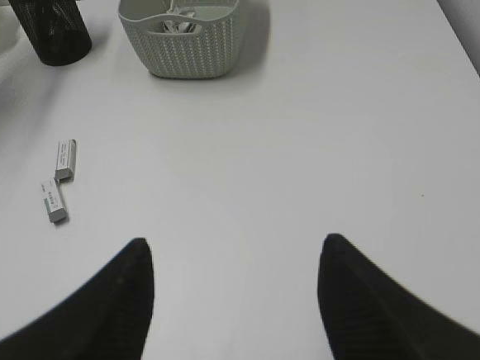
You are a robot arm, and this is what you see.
To aim at the basket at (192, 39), where should the TCP go, across and up or down? Use inches. Leave out the unit. Count right and down as positive.
-1.8, -1.2
Camera-to-basket range? Use inches. Leave out the unit.
18.5
